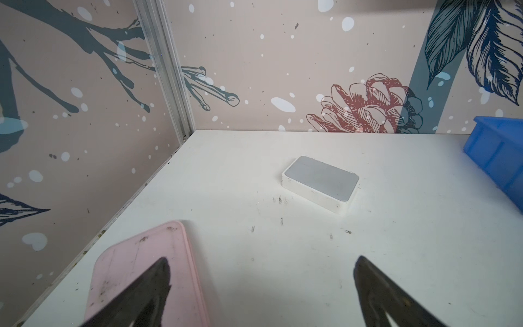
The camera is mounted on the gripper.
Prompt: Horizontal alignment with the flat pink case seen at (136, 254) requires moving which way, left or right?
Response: left

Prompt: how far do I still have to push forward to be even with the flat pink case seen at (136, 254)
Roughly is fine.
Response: 6 cm

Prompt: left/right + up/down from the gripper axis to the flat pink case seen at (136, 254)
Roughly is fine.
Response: left 13 cm / down 8 cm

